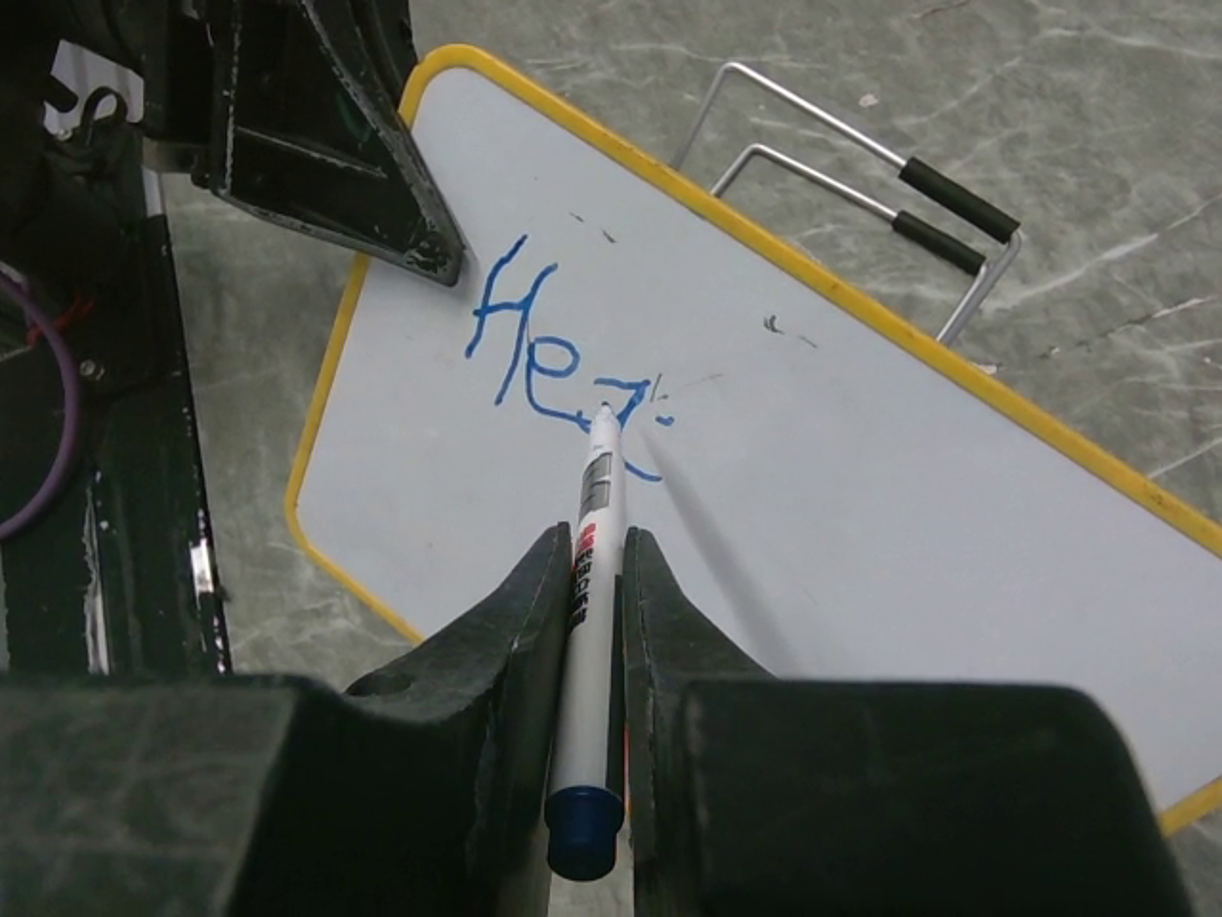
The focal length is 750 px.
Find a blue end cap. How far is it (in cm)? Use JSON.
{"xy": [583, 816], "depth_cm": 9.0}
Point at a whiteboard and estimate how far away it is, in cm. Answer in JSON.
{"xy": [867, 511], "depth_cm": 20.9}
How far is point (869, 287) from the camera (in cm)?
40.5
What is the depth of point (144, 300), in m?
0.451
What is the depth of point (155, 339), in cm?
44.7
